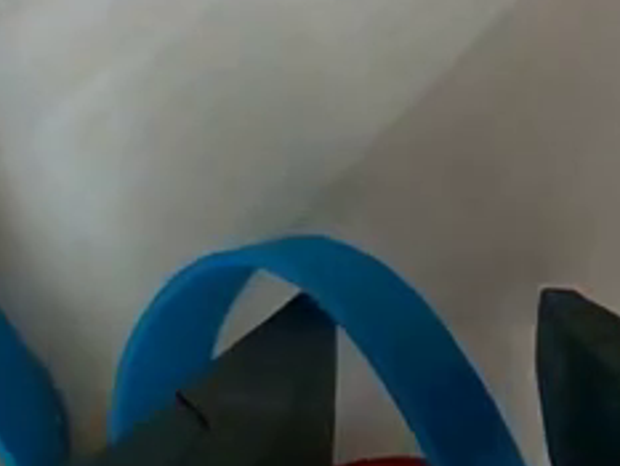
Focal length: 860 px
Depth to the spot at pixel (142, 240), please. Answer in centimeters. About 12.1 cm
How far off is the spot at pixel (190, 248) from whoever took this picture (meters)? About 0.120 m
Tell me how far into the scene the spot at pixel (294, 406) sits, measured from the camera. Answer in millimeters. About 85 mm
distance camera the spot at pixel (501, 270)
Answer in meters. About 0.114 m
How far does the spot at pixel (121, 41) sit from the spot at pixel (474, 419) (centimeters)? About 6.4 cm
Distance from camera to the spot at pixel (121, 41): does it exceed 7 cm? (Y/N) Y
